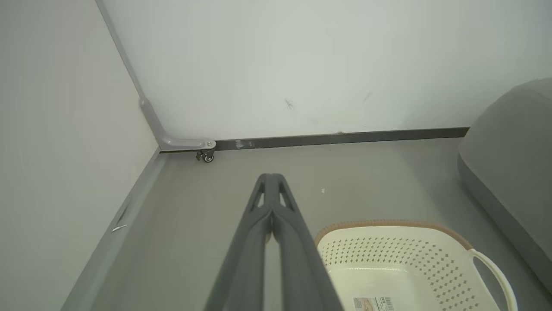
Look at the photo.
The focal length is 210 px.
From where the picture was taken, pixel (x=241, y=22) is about 554 millimeters away.
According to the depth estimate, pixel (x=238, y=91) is 679 millimeters from the camera.
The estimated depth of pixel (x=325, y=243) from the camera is 415 millimeters.
